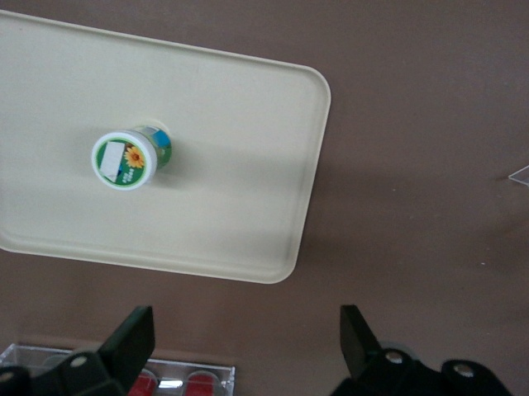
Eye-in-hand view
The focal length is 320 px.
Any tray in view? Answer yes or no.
Yes.
